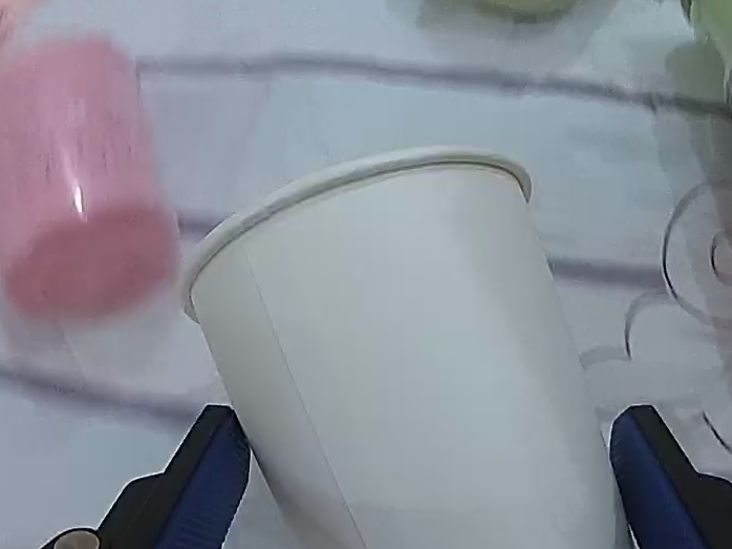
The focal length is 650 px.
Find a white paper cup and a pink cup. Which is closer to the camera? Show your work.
White paper cup: pixel (384, 326), depth ≈ 9.1 cm
Pink cup: pixel (51, 136), depth ≈ 15.2 cm
Compare the depths: 9.1 < 15.2
Closer to the camera: white paper cup
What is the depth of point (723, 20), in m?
0.175
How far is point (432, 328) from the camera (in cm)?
9.1
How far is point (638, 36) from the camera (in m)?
0.219
